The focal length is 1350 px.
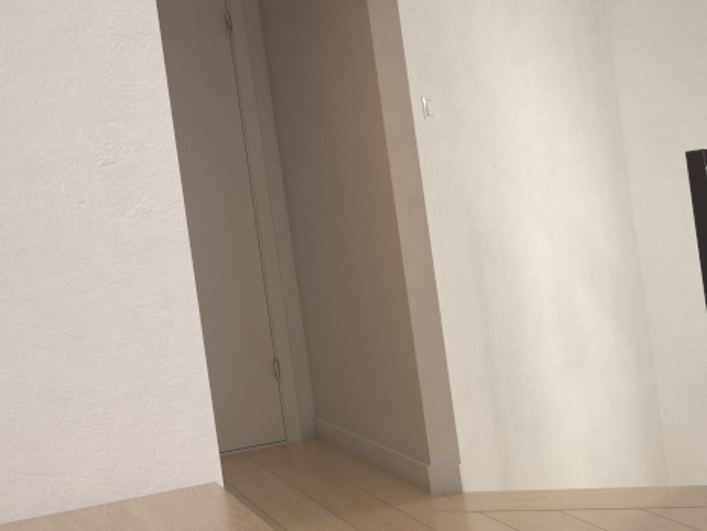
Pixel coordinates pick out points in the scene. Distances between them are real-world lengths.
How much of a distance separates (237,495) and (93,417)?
3847 mm

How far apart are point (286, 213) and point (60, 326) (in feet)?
15.6

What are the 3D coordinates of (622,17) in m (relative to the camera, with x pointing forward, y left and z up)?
(6.36, -1.28, 1.18)

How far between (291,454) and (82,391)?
4.52 metres

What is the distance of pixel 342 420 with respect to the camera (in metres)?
5.50

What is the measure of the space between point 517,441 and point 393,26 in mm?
1564

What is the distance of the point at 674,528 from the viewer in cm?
363

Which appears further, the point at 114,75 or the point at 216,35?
the point at 216,35

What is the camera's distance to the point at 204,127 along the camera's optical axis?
5.80m

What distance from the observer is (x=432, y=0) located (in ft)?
15.1

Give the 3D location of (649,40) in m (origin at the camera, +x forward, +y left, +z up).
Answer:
(6.40, -1.42, 1.08)

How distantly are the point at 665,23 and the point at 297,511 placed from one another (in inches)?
127

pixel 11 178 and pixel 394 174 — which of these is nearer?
pixel 11 178

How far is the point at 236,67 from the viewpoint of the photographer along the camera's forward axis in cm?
584

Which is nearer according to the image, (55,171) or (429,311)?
(55,171)

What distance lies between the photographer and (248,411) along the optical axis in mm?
5859

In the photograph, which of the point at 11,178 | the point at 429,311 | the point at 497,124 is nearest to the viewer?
the point at 11,178

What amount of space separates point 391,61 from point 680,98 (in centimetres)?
252

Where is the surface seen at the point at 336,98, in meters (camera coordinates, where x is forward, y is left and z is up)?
(4.92, 0.06, 0.61)

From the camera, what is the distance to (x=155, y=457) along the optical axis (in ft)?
3.84

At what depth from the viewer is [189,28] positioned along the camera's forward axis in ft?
19.0

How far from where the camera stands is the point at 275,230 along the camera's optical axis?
5.89m

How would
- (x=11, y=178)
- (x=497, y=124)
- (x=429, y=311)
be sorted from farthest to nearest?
1. (x=497, y=124)
2. (x=429, y=311)
3. (x=11, y=178)
